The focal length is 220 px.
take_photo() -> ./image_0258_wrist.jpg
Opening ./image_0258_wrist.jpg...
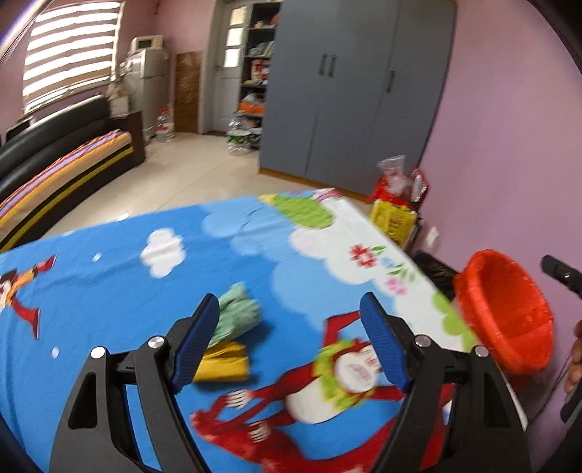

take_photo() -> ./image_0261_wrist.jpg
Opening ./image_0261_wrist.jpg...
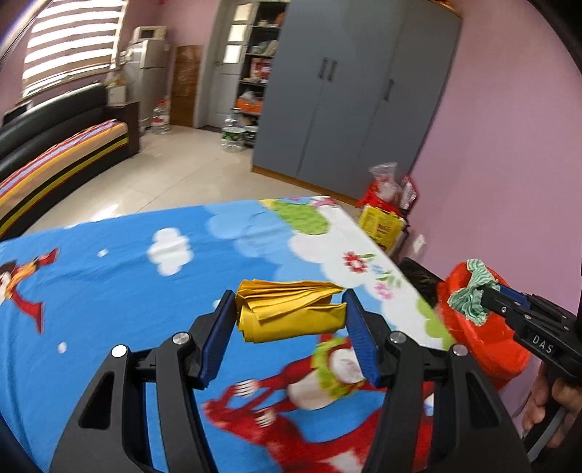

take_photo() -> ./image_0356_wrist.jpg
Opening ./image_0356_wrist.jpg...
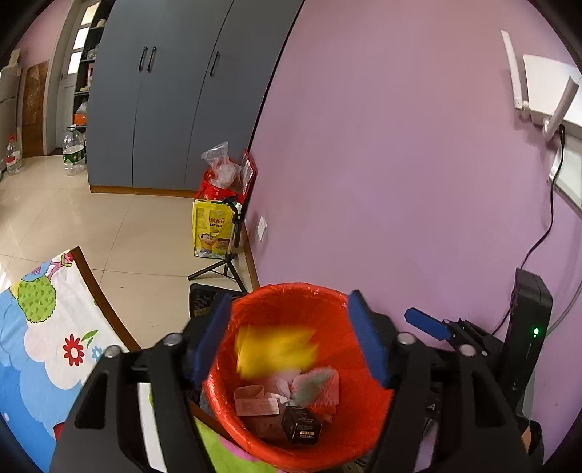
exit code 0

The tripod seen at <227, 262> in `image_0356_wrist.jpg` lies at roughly 1017 mm from the camera.
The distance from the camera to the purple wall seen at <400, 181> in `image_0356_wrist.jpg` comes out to 355 mm.
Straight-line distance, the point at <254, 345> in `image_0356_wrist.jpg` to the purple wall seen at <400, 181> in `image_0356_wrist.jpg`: 367 mm.
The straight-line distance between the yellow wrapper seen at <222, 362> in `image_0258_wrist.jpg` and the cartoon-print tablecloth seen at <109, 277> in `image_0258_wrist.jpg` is 188 mm.
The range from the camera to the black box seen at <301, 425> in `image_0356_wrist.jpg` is 227 mm.
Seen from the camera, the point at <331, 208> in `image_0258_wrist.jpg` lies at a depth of 384 mm.
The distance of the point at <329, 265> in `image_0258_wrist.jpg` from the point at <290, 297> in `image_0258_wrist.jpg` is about 73 mm.
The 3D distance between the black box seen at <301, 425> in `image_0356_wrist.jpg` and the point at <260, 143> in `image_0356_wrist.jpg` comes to 1275 mm.
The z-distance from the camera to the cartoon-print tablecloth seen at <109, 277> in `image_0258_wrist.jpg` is 208 mm.
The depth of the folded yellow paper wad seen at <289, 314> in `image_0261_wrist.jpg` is 103 mm.
